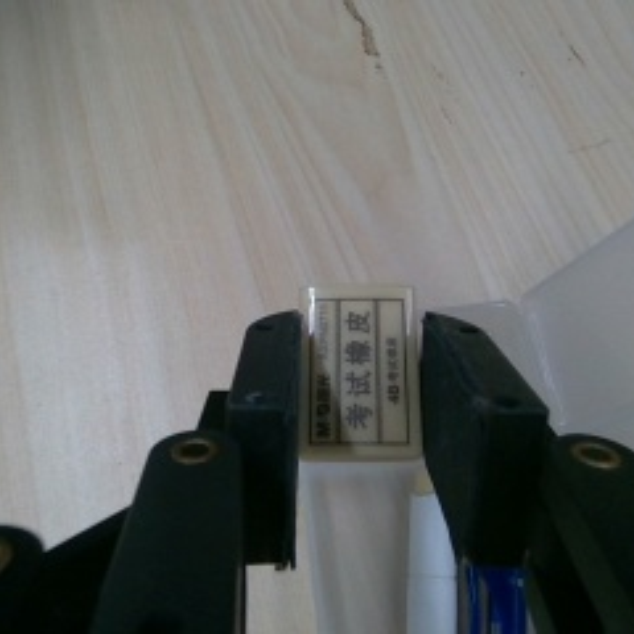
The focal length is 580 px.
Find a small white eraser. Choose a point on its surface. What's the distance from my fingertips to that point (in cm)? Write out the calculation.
Where the fingertips would meet: pixel (348, 350), depth ≈ 11.2 cm
Small white eraser: pixel (360, 389), depth ≈ 9.7 cm
Forward = object depth - fingertip depth = 9.7 - 11.2 = -1.5 cm
Right of the fingertips ≈ 0.1 cm
Down from the fingertips ≈ 0.6 cm
Straight-line distance = √(forward² + right² + down²) = √((-1.5)² + 0.1² + 0.6²) = 1.6 cm
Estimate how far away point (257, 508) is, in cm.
7.4
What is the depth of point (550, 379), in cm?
17.1
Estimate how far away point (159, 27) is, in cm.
24.5
